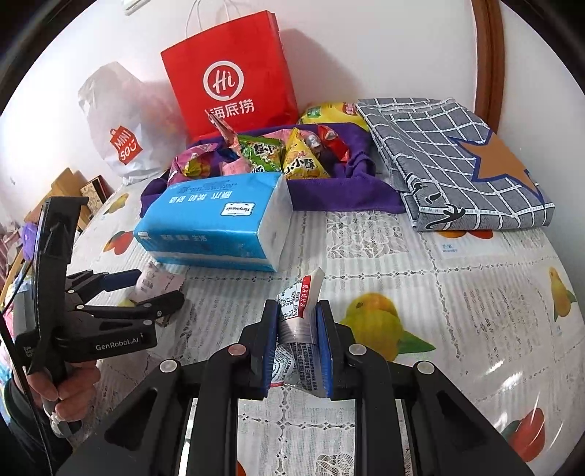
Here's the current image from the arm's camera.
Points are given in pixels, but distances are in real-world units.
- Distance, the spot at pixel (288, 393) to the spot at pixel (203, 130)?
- 19.1 in
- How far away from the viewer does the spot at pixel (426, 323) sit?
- 5.7 in
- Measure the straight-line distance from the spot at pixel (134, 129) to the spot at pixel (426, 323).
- 23.1 in
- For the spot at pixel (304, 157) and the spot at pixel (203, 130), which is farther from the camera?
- the spot at pixel (203, 130)
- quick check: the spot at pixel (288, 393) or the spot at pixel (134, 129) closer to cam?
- the spot at pixel (288, 393)
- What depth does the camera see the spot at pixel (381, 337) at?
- 5.8 in
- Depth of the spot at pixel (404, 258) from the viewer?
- 7.5 in
